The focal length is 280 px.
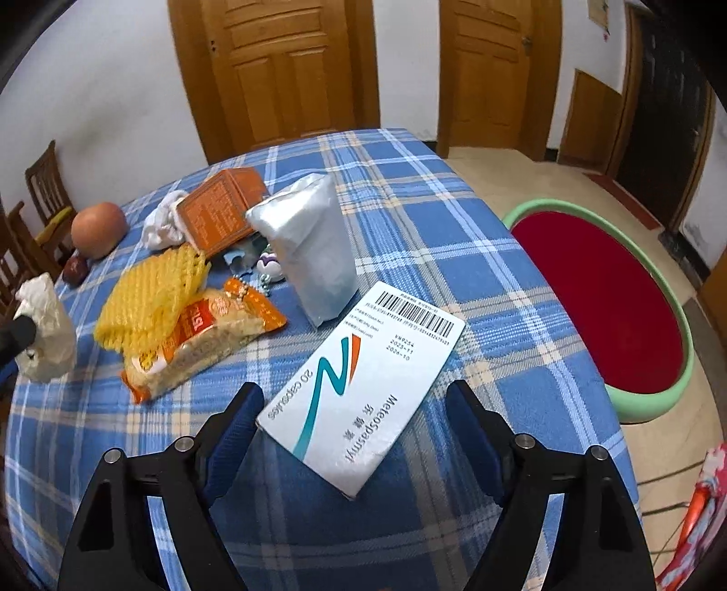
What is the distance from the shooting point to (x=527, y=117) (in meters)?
1.454

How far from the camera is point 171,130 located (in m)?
1.008

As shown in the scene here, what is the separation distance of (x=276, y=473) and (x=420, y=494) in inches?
2.39

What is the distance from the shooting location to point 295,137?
1461 millimetres

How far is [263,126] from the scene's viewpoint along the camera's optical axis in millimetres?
1352

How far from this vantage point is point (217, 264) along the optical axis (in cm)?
18.7

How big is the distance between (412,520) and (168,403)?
0.441 feet

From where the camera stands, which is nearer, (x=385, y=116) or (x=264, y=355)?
(x=264, y=355)

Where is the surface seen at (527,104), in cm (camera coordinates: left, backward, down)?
(-127.6, -138.3, -155.4)

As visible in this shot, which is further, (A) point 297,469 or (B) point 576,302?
(B) point 576,302

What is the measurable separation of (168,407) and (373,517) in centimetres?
11.8

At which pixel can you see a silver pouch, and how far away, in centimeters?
(309,250), 11.1 centimeters

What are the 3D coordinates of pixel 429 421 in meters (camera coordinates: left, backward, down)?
(-0.031, -0.113, 0.048)

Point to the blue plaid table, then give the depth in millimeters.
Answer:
(409, 218), 198 millimeters

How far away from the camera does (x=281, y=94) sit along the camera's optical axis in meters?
1.216

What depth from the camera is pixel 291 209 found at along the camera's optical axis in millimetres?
98

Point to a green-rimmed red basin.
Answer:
(605, 296)

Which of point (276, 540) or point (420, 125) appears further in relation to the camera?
point (420, 125)

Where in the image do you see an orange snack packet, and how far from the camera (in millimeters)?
(200, 341), 126 millimeters

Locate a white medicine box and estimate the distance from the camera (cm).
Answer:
[364,378], 10.8 cm

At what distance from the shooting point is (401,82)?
1111 millimetres

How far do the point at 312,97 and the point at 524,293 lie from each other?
5.585ft

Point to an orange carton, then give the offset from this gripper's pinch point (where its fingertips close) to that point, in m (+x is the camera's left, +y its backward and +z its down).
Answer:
(223, 209), offset (0.082, -0.018, -0.097)
